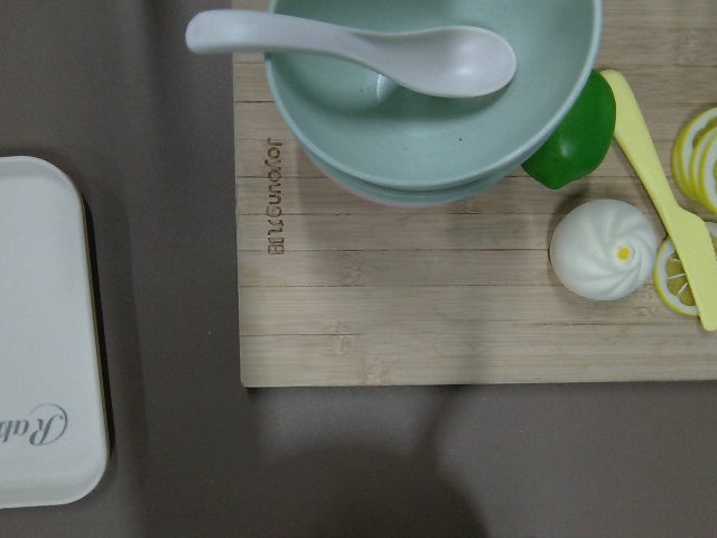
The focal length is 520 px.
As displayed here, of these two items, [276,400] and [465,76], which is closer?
[465,76]

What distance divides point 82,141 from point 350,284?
193mm

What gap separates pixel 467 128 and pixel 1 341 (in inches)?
12.63

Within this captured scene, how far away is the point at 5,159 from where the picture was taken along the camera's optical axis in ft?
1.062

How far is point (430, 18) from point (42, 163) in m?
0.252

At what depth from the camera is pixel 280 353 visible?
32.7 centimetres

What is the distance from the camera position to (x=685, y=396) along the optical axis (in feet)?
1.143

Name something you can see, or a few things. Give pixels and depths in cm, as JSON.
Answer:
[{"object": "teal bowl", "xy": [436, 101], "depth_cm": 25.5}, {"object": "wooden board", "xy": [472, 303], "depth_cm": 32.7}]

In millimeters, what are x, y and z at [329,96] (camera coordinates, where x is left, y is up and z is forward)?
(15, 83, 251)

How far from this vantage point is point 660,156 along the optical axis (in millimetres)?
317

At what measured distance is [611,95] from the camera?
0.895ft

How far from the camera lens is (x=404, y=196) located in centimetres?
22.3

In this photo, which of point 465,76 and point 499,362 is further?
point 499,362

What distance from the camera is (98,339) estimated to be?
1.112 feet

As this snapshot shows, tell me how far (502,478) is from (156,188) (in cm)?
29.9

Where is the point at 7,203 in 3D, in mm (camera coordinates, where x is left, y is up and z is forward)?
(226, 41, 330)

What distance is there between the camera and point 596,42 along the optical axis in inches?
7.87

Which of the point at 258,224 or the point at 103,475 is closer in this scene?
the point at 258,224
